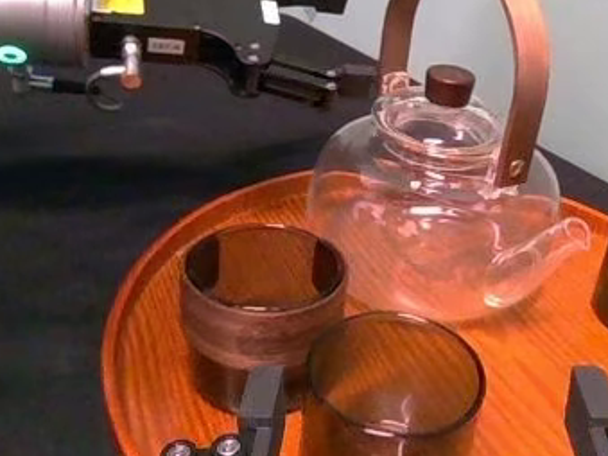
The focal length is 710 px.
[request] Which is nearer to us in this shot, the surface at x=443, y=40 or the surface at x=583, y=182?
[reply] the surface at x=583, y=182
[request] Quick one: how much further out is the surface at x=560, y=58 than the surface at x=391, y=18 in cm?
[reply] 16.9 cm
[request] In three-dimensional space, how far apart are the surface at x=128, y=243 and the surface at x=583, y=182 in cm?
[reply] 34.8 cm
